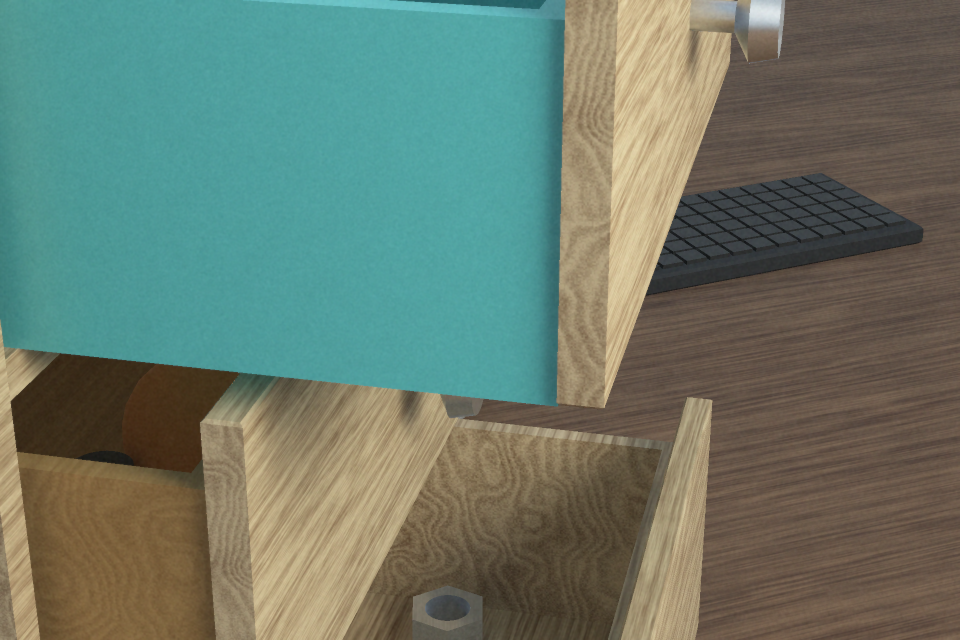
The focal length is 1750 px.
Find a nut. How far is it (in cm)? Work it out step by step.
Position in the image: (447, 615)
Endpoints: (413, 613), (482, 613)
Size in the image = 482 - 413 = 69 px
Real size ≈ 3.2 cm
Distance from the camera = focal length × real size / size in the image = 1750 × 3.2 / 69 = 81.2 cm
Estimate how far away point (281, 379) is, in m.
0.489
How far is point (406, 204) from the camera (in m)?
0.426
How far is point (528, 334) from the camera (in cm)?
43.3
